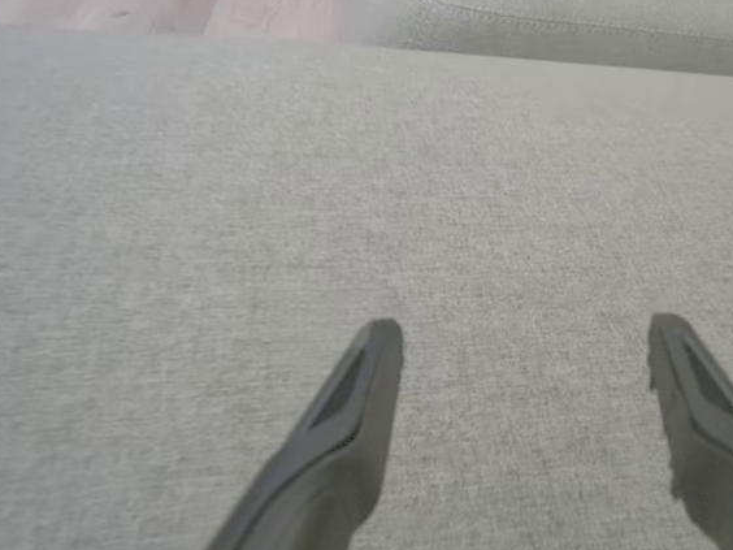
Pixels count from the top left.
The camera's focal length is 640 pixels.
Input: Work out how far point 506,405 is from the camera's viewpoint.
Output: 6.4 inches
Input: Work out how far point 343,460 is from the camera's viewpoint.
Output: 3.2 inches
Input: Work out how far point 195,121 is from the camera's viewpoint.
Output: 10.6 inches
